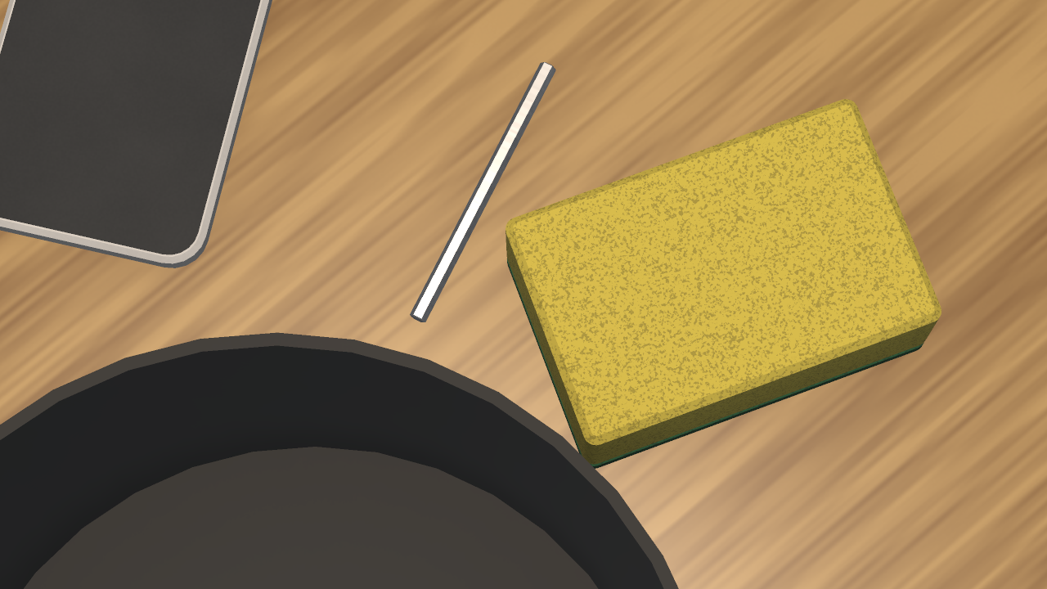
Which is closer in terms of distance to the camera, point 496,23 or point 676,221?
point 676,221

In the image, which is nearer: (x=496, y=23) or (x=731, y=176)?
(x=731, y=176)

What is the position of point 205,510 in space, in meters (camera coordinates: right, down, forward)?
(-0.083, 0.056, 0.737)

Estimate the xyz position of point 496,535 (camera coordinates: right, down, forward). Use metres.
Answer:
(-0.007, 0.063, 0.735)

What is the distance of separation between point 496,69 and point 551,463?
0.519 feet

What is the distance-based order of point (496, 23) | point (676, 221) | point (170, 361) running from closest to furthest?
point (170, 361), point (676, 221), point (496, 23)

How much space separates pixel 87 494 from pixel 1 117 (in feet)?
0.37

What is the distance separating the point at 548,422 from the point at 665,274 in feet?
0.19

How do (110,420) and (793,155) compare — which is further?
(793,155)

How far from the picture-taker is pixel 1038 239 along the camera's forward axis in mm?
757

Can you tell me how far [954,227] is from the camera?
757 mm

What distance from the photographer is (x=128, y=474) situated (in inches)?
28.23

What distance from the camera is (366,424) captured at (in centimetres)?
70.8

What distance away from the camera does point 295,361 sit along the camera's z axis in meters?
0.65

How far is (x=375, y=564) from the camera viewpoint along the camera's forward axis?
2.406 ft

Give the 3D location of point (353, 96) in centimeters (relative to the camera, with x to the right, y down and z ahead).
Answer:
(-4.6, -5.4, 76.7)

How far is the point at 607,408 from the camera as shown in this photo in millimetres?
708

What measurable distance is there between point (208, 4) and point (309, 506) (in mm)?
140

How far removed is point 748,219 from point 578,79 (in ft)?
0.25

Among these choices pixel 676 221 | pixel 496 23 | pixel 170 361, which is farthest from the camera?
pixel 496 23

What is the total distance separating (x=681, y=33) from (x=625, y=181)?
66 millimetres

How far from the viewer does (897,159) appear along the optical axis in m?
0.76

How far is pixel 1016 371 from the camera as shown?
2.455 ft
